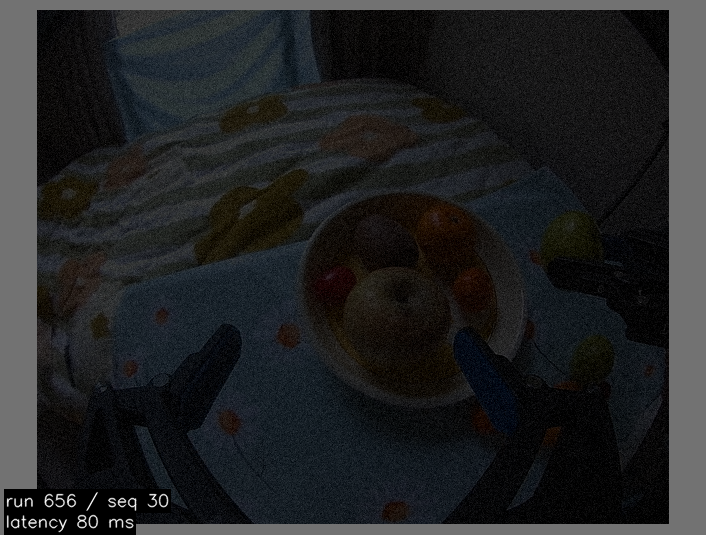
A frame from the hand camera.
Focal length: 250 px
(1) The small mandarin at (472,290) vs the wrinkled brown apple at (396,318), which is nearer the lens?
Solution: Looks like the wrinkled brown apple.
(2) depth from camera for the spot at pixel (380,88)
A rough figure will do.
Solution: About 35 in from the camera.
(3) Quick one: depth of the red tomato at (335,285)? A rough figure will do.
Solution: Estimated at 8 in.
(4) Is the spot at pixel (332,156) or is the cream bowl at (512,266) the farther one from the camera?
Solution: The spot at pixel (332,156) sits farther back.
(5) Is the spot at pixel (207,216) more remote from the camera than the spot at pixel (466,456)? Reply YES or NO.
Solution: YES.
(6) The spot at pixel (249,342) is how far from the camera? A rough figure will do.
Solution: 8 in or so.
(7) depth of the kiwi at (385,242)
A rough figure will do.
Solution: Depth: 8 in.
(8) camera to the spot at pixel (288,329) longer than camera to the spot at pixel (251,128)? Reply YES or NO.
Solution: NO.
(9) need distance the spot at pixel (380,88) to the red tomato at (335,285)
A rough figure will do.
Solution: Approximately 41 in.
